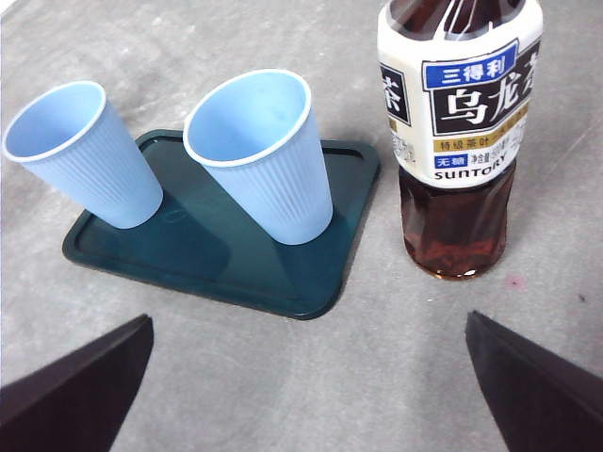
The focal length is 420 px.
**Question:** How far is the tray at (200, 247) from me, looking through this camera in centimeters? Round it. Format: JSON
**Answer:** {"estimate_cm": 34}

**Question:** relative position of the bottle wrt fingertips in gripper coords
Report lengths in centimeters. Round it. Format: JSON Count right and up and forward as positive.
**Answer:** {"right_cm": 5, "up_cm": 7, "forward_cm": 5}

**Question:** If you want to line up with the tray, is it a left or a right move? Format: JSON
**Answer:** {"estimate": "left"}

